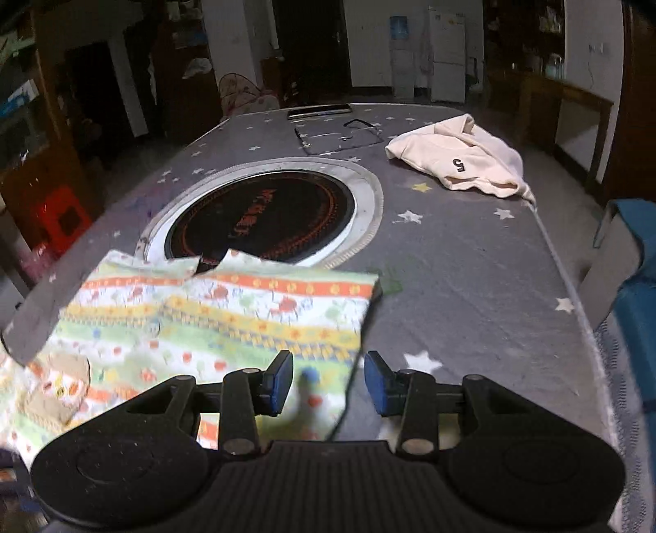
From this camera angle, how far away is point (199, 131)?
129.34 inches

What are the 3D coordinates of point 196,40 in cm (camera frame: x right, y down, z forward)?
(-164.7, -305.2, 264.1)

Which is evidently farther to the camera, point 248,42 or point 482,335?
point 248,42

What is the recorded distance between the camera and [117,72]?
286.5cm

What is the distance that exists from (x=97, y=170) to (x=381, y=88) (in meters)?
4.150

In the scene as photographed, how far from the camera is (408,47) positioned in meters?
3.187

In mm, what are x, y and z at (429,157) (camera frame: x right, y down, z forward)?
(135, -167, 362)

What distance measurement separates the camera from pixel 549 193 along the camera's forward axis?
1605 mm

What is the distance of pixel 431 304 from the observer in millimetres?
223

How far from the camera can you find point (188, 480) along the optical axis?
43 mm

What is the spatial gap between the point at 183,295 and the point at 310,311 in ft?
0.385

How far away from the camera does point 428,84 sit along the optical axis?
11.262ft

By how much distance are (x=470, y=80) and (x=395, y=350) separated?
4.573 meters

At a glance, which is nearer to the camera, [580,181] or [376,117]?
[376,117]

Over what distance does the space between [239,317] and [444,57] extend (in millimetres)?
4358

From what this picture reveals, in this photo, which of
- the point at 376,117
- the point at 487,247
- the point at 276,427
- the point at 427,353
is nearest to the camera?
the point at 276,427

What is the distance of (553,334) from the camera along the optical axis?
0.185 metres

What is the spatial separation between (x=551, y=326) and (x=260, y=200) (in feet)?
1.159

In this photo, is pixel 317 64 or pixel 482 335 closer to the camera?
pixel 482 335

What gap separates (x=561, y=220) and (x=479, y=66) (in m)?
3.245

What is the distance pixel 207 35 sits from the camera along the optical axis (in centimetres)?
273.6

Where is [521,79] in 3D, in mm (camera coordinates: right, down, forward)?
(1165, -1224, 1236)

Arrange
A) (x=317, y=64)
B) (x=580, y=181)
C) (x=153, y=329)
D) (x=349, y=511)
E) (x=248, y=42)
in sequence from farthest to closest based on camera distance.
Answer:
(x=317, y=64)
(x=248, y=42)
(x=580, y=181)
(x=153, y=329)
(x=349, y=511)
